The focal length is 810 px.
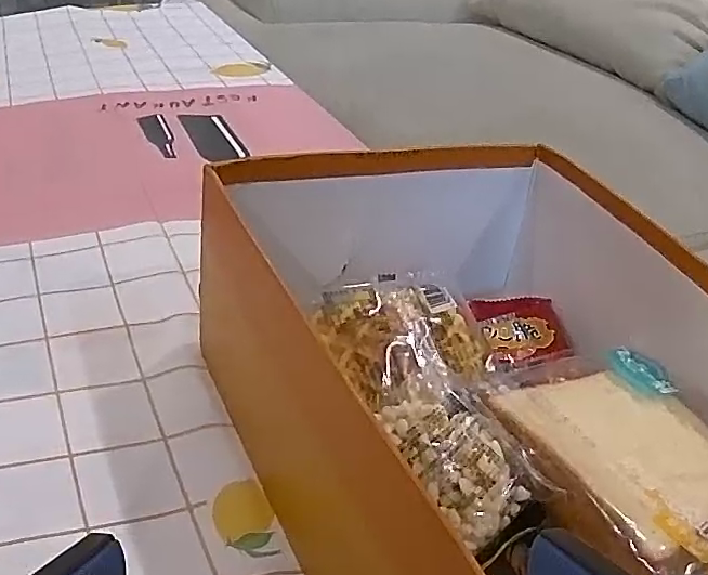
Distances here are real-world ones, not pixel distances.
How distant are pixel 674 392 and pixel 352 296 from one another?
17.0cm

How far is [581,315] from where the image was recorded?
0.464m

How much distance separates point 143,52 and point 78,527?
28.19 inches

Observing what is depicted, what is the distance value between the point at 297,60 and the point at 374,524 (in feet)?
2.575

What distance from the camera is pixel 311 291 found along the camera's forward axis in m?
0.461

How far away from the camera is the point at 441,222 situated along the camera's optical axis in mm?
478

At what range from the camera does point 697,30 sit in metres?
0.956

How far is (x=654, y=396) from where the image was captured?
37.2cm

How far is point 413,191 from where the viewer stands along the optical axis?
0.457 meters

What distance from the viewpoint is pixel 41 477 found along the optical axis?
357mm

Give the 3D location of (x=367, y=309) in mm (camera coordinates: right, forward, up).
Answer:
(7, 411, -11)

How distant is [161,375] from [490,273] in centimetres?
21.8

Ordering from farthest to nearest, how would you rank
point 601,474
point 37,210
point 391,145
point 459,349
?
point 391,145
point 37,210
point 459,349
point 601,474

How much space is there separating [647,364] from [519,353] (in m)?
0.077

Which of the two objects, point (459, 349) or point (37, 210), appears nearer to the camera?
point (459, 349)

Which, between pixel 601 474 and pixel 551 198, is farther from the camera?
pixel 551 198

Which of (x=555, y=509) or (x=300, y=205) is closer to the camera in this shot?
(x=555, y=509)

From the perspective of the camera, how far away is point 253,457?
0.379 m

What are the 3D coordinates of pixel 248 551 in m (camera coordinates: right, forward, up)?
(-0.046, 0.337, -0.114)

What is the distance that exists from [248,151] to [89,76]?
263 millimetres

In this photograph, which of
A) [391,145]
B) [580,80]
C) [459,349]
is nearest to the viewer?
[459,349]

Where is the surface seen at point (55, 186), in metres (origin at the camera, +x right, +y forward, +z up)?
(-0.234, 0.606, 0.082)

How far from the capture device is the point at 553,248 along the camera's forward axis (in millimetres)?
478
